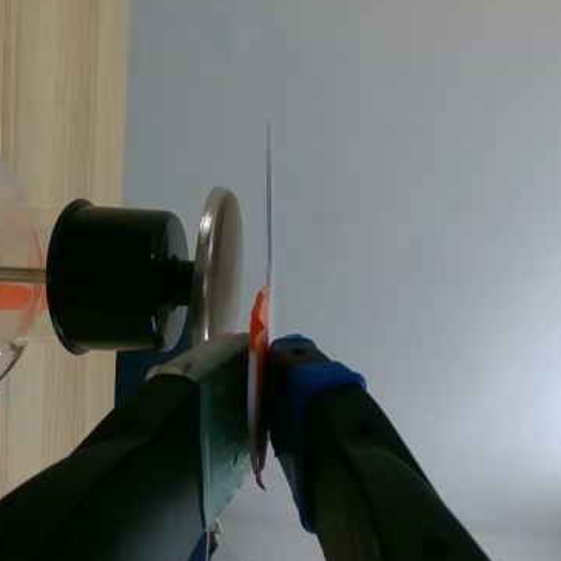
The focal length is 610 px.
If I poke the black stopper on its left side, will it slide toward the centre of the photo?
Yes

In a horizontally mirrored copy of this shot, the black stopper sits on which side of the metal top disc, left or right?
Right

